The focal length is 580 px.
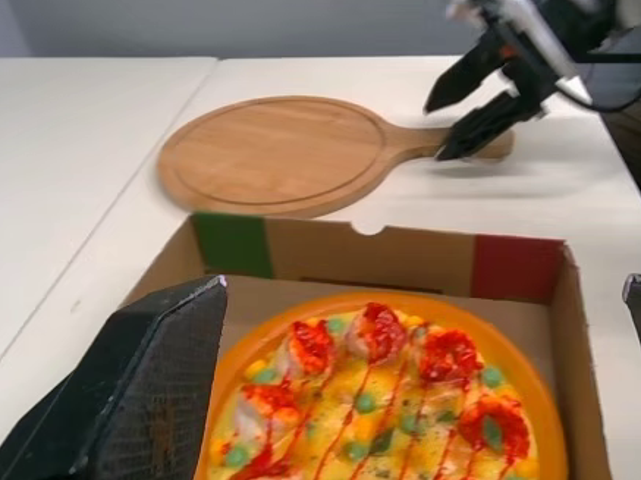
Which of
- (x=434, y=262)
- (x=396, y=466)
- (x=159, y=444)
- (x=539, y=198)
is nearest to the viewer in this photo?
(x=159, y=444)

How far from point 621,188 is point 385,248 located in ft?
0.69

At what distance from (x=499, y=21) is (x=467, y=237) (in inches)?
6.30

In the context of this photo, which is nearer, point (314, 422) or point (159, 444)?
point (159, 444)

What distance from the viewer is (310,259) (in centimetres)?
34.1

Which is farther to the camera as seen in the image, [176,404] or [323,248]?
[323,248]

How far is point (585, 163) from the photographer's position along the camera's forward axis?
439mm

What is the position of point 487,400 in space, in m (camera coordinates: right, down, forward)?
(0.074, 0.071, 0.248)

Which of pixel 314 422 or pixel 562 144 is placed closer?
pixel 314 422

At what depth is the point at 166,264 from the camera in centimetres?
32.1

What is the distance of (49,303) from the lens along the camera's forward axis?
0.35 m

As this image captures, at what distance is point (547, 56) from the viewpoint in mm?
371

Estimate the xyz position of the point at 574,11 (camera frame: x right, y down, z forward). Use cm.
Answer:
(16.5, -14.9, 35.8)

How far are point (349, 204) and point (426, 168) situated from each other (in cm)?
7.8

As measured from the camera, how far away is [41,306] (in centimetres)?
35.3

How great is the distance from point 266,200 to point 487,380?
204mm

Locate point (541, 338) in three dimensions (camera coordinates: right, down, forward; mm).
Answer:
(120, 54, 303)

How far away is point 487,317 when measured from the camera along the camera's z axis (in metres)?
0.32

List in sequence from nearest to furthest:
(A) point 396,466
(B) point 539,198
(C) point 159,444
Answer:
(C) point 159,444 < (A) point 396,466 < (B) point 539,198

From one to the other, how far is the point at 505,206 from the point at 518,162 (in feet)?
0.22

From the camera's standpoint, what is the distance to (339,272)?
1.122 ft

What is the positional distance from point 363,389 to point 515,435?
71 millimetres

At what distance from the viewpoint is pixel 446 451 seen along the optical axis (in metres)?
0.24
